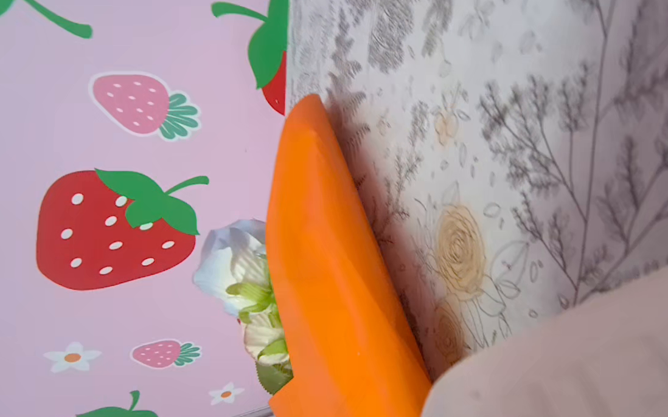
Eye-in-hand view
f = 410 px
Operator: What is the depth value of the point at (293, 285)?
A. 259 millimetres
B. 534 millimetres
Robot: A
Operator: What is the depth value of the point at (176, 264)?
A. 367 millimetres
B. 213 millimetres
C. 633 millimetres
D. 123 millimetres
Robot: C
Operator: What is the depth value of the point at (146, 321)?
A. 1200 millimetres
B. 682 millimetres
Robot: B
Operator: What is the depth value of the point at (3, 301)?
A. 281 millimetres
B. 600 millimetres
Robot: B
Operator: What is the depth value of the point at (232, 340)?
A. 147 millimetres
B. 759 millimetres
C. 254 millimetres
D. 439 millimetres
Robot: B
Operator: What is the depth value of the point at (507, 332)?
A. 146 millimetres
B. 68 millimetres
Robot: A
